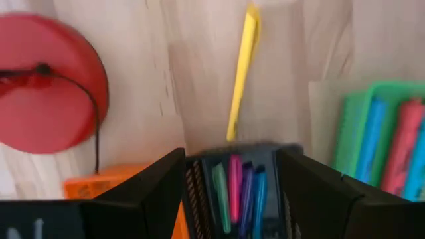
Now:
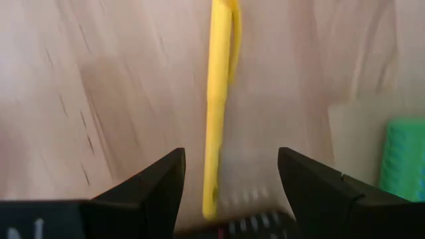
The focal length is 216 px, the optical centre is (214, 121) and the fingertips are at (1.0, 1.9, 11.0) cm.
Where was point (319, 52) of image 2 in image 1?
[305, 49]
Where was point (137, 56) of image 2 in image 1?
[200, 43]
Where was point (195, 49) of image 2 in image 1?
[233, 42]
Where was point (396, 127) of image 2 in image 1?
[350, 97]
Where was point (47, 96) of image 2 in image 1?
[147, 60]
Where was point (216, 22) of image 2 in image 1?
[247, 27]
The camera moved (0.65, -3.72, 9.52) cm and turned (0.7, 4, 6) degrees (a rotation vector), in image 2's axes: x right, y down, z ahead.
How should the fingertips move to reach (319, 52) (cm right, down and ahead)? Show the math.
Match in image 1: (305, 49)
Lens distortion: small
Corrected for the turn = (305, 49) rotated by (-0.7, -4, -6) degrees = (280, 46)
Disparity in x = 280 - 319 = -39 px
Pixels from centre = 280 - 214 = 66 px
Depth = (focal length × move right - pixels from centre × move ahead) / disparity = (216 × 0.65 - 66 × 9.52) / (-39) = (140.4 - 628.32) / (-39) = -487.92 / (-39) = 12.5 cm
Right of the camera ≈ 6.2 cm
Down from the camera ≈ -4.1 cm
From the fingertips = (right, down, depth) - fingertips = (6.2, -4.1, 12.5) - (1.0, 1.9, 11.0) = (5.2, -6.0, 1.5) cm
Would the fingertips close on that exact spot? no
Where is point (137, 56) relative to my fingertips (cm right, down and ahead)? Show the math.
Match in image 1: (200, 43)
Lens distortion: small
Corrected for the turn = (200, 43) rotated by (-0.7, -4, -6) degrees = (177, 48)
Disparity in x = 177 - 137 = 40 px
Pixels from centre = 177 - 214 = -37 px
Depth = (focal length × move right - pixels from centre × move ahead) / disparity = (216 × 0.65 - (-37) × 9.52) / 40 = (140.4 - (-352.24)) / 40 = 492.64 / 40 = 12.3 cm
Right of the camera = (x - centre x) × depth / focal length = (137 - 214) × 12.3 / 216 = -4.4 cm
Down from the camera = (y - centre y) × depth / focal length = (56 - 121) × 12.3 / 216 = -3.7 cm
From the fingertips = (right, down, depth) - fingertips = (-4.4, -3.7, 12.3) - (1.0, 1.9, 11.0) = (-5.4, -5.6, 1.3) cm
Would the fingertips close on that exact spot? no
